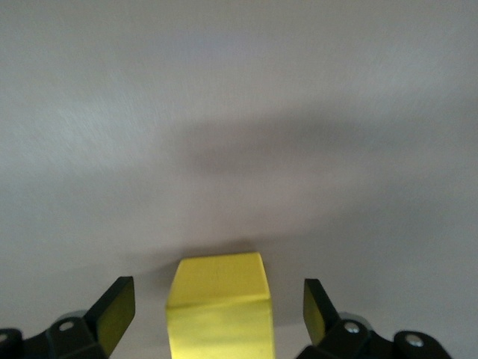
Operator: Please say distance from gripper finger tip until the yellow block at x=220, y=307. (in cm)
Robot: 3 centimeters
